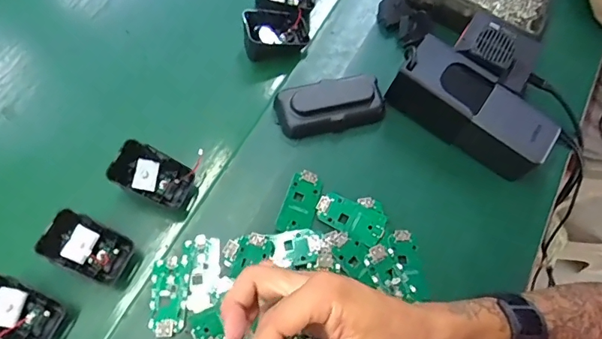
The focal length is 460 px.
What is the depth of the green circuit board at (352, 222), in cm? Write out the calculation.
Edges: (318, 200), (384, 233)
Physical size ≈ 6.7 cm
Size in the image = sqrt((384 - 318)^2 + (233 - 200)^2) = 74 px
Distance = focal length * physical size / size in the image = 460 * 6.7 / 74 = 41.6 cm
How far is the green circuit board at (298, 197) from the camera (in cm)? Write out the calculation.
Edges: (306, 169), (283, 231)
Physical size ≈ 6.1 cm
Size in the image = sqrt((306 - 283)^2 + (231 - 169)^2) = 66 px
Distance = focal length * physical size / size in the image = 460 * 6.1 / 66 = 42.5 cm
